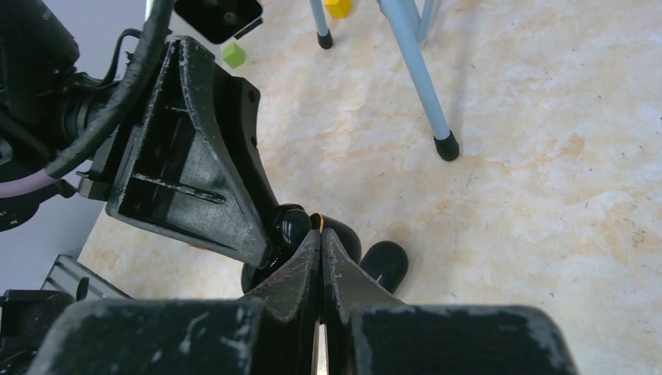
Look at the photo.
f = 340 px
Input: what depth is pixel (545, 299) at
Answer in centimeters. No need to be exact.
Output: 24 centimeters
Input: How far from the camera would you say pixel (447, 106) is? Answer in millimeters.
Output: 339 millimeters
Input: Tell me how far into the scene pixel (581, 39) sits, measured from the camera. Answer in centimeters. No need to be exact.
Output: 30 centimeters
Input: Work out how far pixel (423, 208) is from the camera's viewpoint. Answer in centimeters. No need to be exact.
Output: 31 centimeters
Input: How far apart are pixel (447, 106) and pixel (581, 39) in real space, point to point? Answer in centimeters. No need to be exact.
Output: 13 centimeters
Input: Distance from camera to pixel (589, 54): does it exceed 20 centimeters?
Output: Yes
